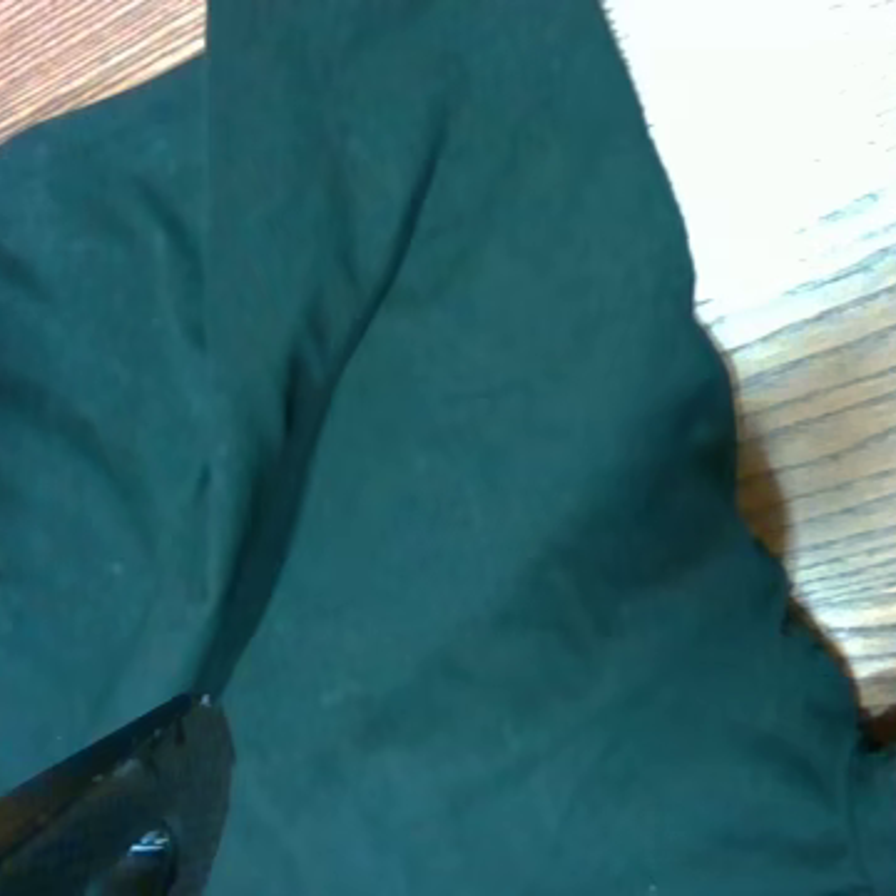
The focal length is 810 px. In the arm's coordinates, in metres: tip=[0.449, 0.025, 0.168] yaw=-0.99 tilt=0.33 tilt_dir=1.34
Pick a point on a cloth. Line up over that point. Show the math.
Cloth: pixel (329, 421)
Where the gripper would land: (688, 453)
Gap right in the picture ≈ -0.129 m
Gap up in the picture ≈ 0.004 m
Picture right, in the arm's axes = (cos(yaw), sin(yaw)) = (cos(-0.99), sin(-0.99)) = (0.549, -0.836)
Picture up, in the arm's axes = (-sin(yaw), cos(yaw)) = (0.836, 0.549)
Move = gap right × picture right + gap up × picture up = -0.129 × (0.549, -0.836) + 0.004 × (0.836, 0.549) = (-0.067, 0.110) m
New position = tip + move = (0.449, 0.025) + (-0.067, 0.110) = (0.382, 0.135) m
Distance to move = √((-0.067)² + 0.110²) = 0.129 m
Already lined up (within 0.02 m)? 0.129 ≥ 0.02, so no
